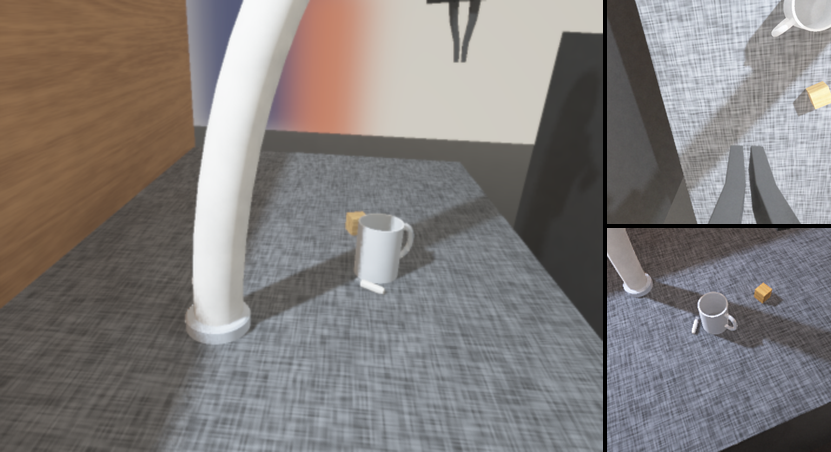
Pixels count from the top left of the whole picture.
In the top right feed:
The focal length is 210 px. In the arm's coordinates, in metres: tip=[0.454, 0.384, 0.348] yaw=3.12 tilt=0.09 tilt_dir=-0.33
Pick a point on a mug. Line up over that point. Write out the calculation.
Mug: at (811, 13)
Going straight down, the gripper lands at: (751, 53)
Gap right in the picture: about 0.100 m
Gap up in the picture: about 0.073 m
Picture right, in the arm's axes = (cos(yaw), sin(yaw)) = (cos(3.12), sin(3.12)) = (-1.000, 0.022)
Picture up, in the arm's axes = (-sin(yaw), cos(yaw)) = (-0.022, -1.000)
Move = gap right * picture right + gap up * picture up = 0.100 * (-1.000, 0.022) + 0.073 * (-0.022, -1.000) = (-0.102, -0.071) m
Goal = tip + move = (0.454, 0.384) + (-0.102, -0.071) = (0.352, 0.313) m
Distance to move = sqrt((-0.102)^2 + (-0.071)^2) = 0.124 m
Lined up already (within 0.02 m)? 0.124 >= 0.02, so no
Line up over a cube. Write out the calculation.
Cube: at (820, 94)
Going straight down, the gripper lands at: (751, 53)
Gap right in the picture: about 0.137 m
Gap up in the picture: about -0.064 m
Picture right, in the arm's axes = (cos(yaw), sin(yaw)) = (cos(3.12), sin(3.12)) = (-1.000, 0.022)
Picture up, in the arm's axes = (-sin(yaw), cos(yaw)) = (-0.022, -1.000)
Move = gap right * picture right + gap up * picture up = 0.137 * (-1.000, 0.022) + (-0.064) * (-0.022, -1.000) = (-0.136, 0.067) m
Goal = tip + move = (0.454, 0.384) + (-0.136, 0.067) = (0.318, 0.451) m
Distance to move = sqrt((-0.136)^2 + 0.067^2) = 0.152 m
Lined up already (within 0.02 m)? 0.152 >= 0.02, so no
